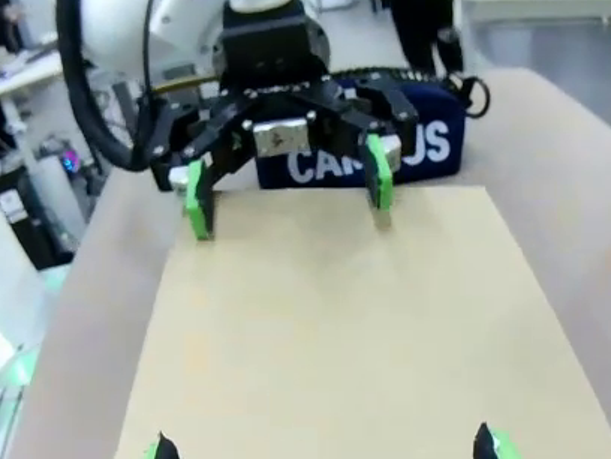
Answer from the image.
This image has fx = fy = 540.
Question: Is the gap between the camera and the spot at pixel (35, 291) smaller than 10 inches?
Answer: No

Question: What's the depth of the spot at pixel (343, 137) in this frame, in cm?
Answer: ~30.4 centimeters

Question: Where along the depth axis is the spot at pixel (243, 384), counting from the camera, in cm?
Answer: ~18.0 centimeters

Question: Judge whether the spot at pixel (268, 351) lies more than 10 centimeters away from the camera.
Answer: Yes

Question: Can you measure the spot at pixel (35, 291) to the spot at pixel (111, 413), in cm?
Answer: ~35.8 centimeters

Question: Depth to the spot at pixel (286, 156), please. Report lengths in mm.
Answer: ~488 millimeters

